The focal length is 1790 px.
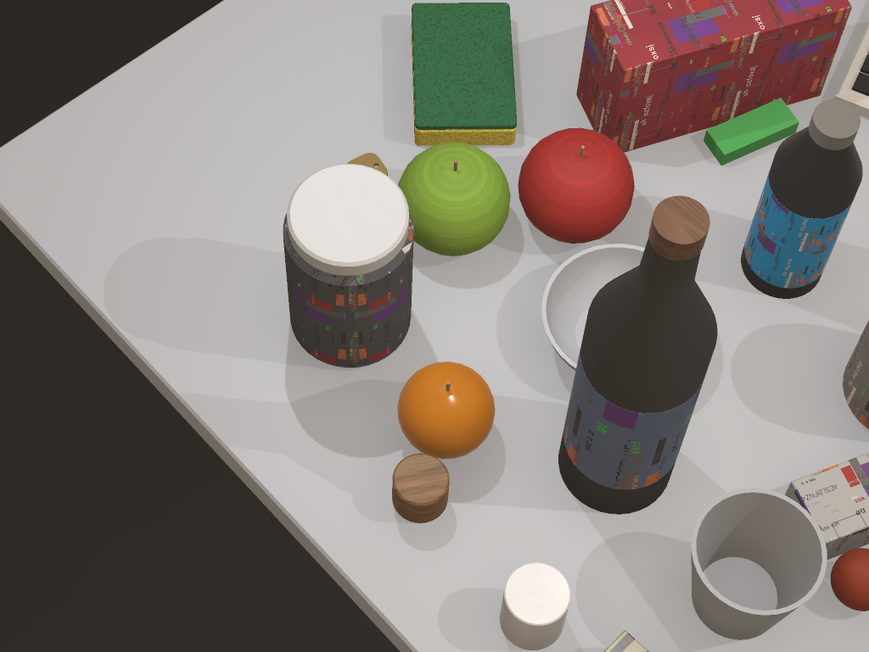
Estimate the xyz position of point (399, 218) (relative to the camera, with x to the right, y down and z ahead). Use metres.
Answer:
(-0.022, -0.068, 1.129)

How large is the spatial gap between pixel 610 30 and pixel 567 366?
23.5 cm

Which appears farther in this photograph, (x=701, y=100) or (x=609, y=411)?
(x=701, y=100)

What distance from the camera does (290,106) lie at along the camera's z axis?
4.383 ft

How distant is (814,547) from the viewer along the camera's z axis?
1.100 metres

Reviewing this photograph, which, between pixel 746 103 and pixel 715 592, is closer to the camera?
pixel 715 592

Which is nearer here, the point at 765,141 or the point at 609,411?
the point at 609,411

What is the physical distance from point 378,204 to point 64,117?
315 millimetres

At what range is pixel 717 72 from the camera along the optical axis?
4.179 feet

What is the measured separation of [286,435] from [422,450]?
0.097 m

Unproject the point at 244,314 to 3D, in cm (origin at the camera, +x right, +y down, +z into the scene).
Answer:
(-13.2, -0.8, 124.8)

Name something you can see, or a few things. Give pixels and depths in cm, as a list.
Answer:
- sponge (462,74): 132.1 cm
- cylinder (535,606): 110.0 cm

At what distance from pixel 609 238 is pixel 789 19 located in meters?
0.198

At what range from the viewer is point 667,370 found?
1015 millimetres

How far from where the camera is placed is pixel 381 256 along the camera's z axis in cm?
111.7

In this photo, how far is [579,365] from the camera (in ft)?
3.530

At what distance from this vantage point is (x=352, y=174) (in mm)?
1144

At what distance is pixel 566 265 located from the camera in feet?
4.049
